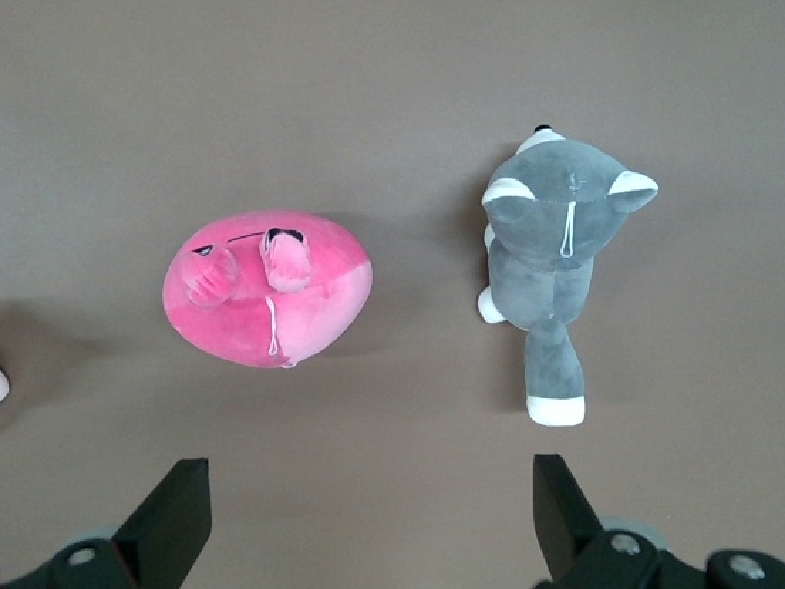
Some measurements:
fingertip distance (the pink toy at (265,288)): 302 millimetres.
